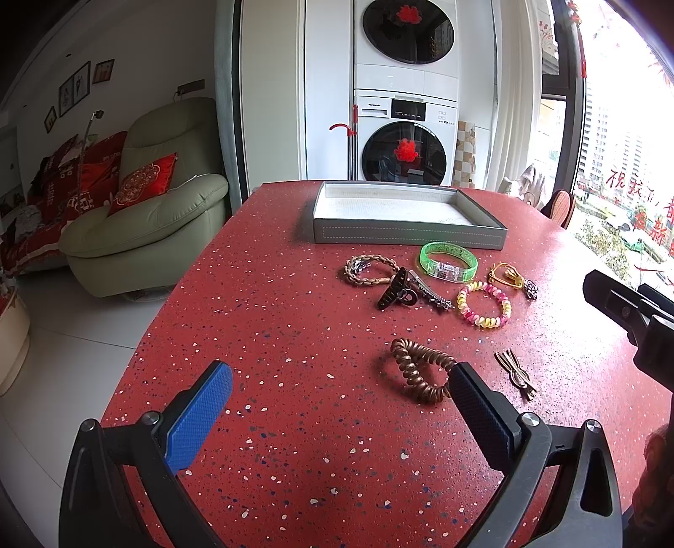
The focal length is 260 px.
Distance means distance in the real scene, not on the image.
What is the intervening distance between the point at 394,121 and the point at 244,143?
0.790 m

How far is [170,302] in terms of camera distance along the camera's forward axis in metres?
0.251

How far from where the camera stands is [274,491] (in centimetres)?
11.5

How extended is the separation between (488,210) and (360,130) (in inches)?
39.39

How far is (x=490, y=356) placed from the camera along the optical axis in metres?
0.192

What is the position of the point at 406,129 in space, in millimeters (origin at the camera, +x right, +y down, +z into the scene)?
(363, -866, 1199)

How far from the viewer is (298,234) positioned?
1.237 ft

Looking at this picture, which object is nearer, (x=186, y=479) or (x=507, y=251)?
(x=186, y=479)

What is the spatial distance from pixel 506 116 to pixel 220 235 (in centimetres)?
150.1

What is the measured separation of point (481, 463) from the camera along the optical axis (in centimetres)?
12.1

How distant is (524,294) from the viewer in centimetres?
25.9

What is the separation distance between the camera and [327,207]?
465 mm

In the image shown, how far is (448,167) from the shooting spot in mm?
1326

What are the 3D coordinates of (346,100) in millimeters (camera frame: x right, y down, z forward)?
(38, -1009, 1131)

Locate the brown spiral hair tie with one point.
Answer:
(416, 377)

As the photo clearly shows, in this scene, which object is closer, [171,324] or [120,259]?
[171,324]

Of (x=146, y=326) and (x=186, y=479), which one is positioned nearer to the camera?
(x=186, y=479)

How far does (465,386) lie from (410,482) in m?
0.081
